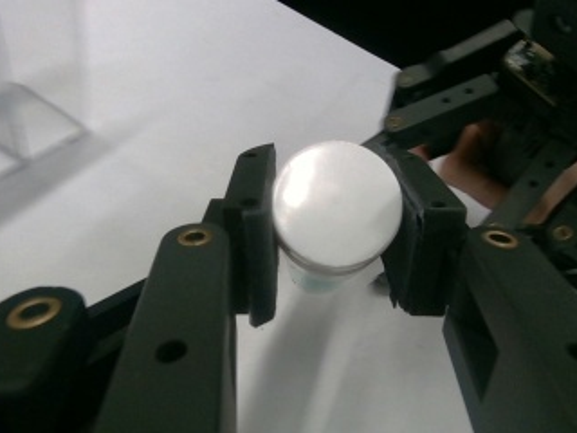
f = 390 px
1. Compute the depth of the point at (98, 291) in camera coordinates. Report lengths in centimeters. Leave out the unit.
17.3
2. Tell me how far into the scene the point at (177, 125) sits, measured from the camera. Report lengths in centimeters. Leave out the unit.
26.0
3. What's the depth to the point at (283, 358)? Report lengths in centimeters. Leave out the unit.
18.0
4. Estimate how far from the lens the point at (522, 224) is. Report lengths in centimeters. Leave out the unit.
14.8
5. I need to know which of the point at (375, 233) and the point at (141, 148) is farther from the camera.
point at (141, 148)
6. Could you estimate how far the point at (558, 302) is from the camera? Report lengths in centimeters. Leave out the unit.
6.2
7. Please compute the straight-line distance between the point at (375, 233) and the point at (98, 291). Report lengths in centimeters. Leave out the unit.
13.5
